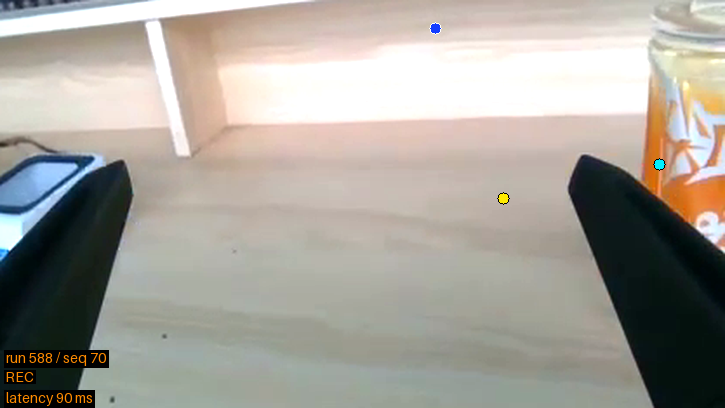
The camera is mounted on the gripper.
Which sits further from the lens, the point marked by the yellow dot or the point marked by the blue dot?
The point marked by the blue dot is more distant.
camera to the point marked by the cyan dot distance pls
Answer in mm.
Maybe 291 millimetres.
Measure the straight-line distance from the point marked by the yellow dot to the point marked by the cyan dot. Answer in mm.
The distance is about 203 millimetres.
